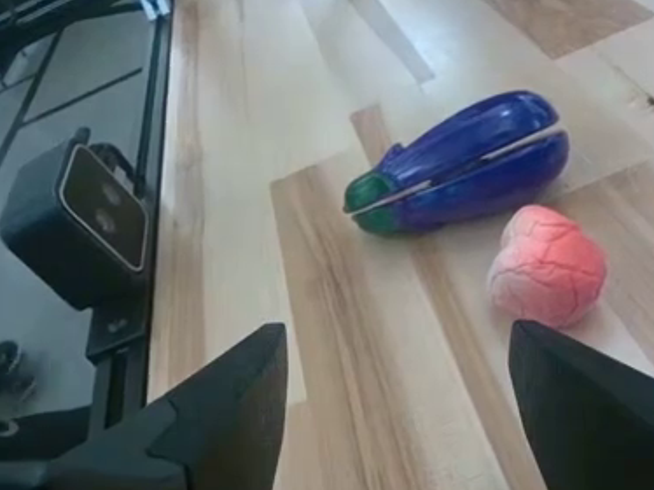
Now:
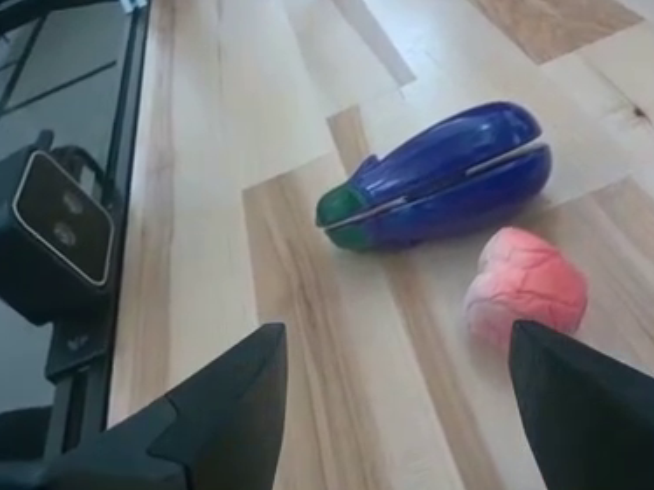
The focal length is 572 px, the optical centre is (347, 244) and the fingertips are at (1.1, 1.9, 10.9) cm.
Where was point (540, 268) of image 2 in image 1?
[561, 240]
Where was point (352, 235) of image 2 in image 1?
[379, 219]
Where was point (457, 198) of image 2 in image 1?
[479, 182]
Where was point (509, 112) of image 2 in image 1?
[528, 100]
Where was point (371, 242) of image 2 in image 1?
[398, 225]
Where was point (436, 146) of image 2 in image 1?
[458, 132]
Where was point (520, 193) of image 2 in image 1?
[539, 177]
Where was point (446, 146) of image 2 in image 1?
[468, 132]
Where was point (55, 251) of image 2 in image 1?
[98, 237]
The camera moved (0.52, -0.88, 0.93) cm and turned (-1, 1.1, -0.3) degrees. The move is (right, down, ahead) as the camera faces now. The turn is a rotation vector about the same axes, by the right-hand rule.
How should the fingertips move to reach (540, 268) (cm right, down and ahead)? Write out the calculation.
Match in image 1: (561, 240)
Lens distortion: small
Without the rotation = (561, 240) rotated by (1, -1.1, 0.3) degrees = (549, 231)
Disparity in y = 231 - 268 = -37 px
Pixels from centre = 231 - 244 = -13 px
Depth = (focal length * move down - pixels from centre * move ahead) / disparity = (572 * (-0.88) - (-13) * 0.93) / (-37) = (-503.36 - (-12.09)) / (-37) = -491.27 / (-37) = 13.3 cm
Right of the camera = (x - centre x) * depth / focal length = (540 - 347) * 13.3 / 572 = 4.5 cm
Down from the camera = (y - centre y) * depth / focal length = (268 - 244) * 13.3 / 572 = 0.6 cm
Offset = (right, down, depth) - fingertips = (4.5, 0.6, 13.3) - (1.1, 1.9, 10.9) = (3.4, -1.3, 2.4) cm
Would closing now pinch that exact spot? no
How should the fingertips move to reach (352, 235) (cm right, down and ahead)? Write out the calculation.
Match in image 1: (379, 219)
Lens distortion: small
Without the rotation = (379, 219) rotated by (1, -1.1, 0.3) degrees = (368, 209)
Disparity in y = 209 - 235 = -26 px
Pixels from centre = 209 - 244 = -35 px
Depth = (focal length * move down - pixels from centre * move ahead) / disparity = (572 * (-0.88) - (-35) * 0.93) / (-26) = (-503.36 - (-32.55)) / (-26) = -470.81 / (-26) = 18.1 cm
Right of the camera = (x - centre x) * depth / focal length = (352 - 347) * 18.1 / 572 = 0.2 cm
Down from the camera = (y - centre y) * depth / focal length = (235 - 244) * 18.1 / 572 = -0.3 cm
Offset = (right, down, depth) - fingertips = (0.2, -0.3, 18.1) - (1.1, 1.9, 10.9) = (-0.9, -2.2, 7.2) cm
Would closing now pinch that exact spot? no
